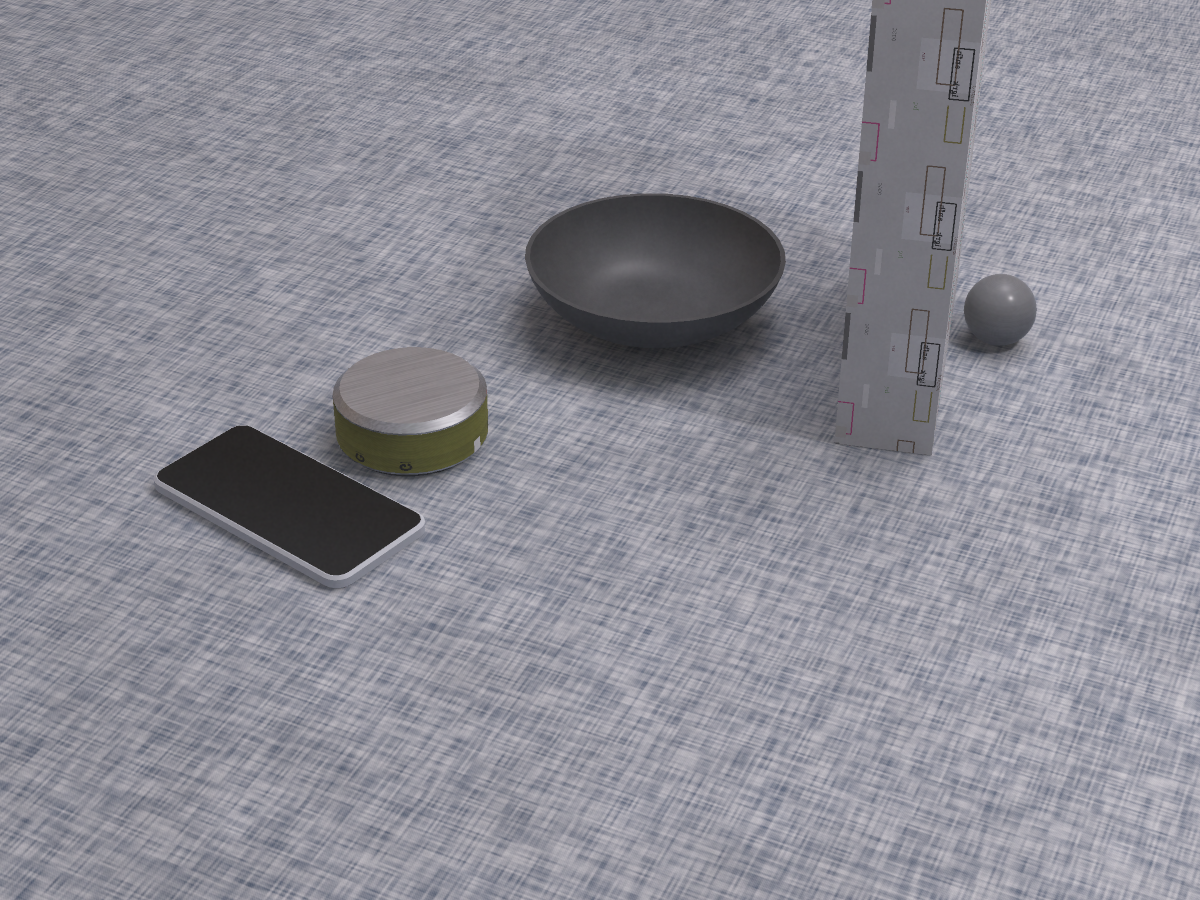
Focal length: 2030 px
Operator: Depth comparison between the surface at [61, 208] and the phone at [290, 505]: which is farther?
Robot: The surface at [61, 208]
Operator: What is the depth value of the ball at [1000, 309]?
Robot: 1193 mm
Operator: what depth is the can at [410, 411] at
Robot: 1098 mm
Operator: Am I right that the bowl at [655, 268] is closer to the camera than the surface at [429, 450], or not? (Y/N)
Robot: N
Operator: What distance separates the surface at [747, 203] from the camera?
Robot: 1368 mm
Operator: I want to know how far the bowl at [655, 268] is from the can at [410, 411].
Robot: 249 mm
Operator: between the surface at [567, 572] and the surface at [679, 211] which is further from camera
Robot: The surface at [679, 211]
